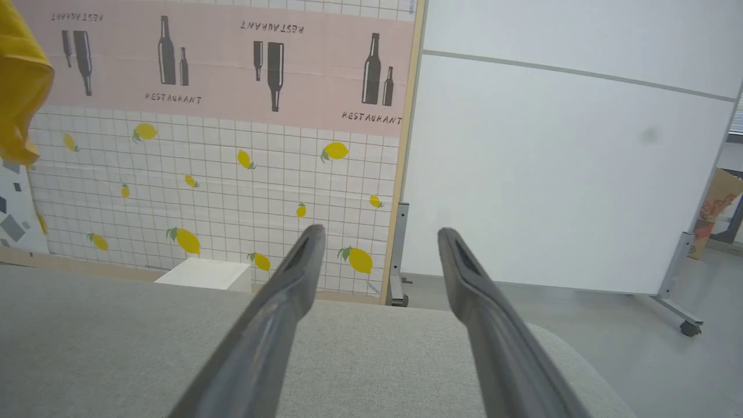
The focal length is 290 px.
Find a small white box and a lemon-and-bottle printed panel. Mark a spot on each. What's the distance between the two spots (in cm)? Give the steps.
Small white box: at (204, 273), depth ≈ 90.1 cm
Lemon-and-bottle printed panel: at (204, 146), depth ≈ 87.1 cm
Difference across the image ≈ 40.0 cm
Depth difference = 90.1 - 87.1 = 3.0 cm
Straight-line distance = √(difference across the image² + depth difference²) = √(40.0² + 3.0²) = 40.1 cm
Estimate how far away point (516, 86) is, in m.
0.966
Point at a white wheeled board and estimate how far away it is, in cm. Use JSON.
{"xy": [551, 173], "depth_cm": 104.5}
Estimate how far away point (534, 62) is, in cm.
94.5
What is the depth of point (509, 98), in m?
0.978
